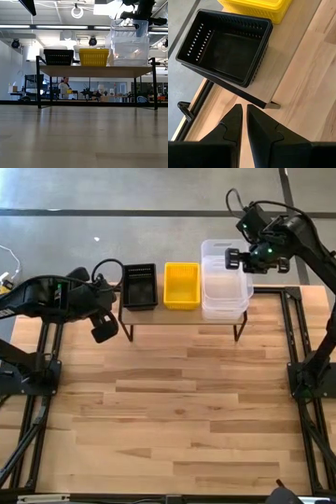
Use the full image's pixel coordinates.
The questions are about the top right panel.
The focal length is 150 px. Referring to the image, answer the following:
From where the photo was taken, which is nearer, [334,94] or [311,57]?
[334,94]

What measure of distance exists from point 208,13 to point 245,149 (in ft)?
1.148

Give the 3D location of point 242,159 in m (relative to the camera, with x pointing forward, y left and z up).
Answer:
(0.409, 0.026, -0.205)

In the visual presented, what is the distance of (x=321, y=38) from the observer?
0.428m

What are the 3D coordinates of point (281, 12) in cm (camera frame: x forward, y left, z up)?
(27.9, -5.2, 12.8)

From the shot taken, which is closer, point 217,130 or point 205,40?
point 217,130

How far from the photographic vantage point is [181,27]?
1.783 meters

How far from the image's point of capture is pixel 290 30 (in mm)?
296

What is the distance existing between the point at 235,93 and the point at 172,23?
2026 mm

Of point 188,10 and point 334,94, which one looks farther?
point 188,10

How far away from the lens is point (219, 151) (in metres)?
0.034

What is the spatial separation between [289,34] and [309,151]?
11.18 inches

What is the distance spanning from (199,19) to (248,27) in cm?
10.8

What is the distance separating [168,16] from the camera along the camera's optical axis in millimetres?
1907

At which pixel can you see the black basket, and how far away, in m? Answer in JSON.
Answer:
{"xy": [227, 46], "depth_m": 0.331}

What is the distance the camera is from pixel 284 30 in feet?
0.980

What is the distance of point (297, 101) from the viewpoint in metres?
0.407

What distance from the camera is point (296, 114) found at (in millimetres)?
400
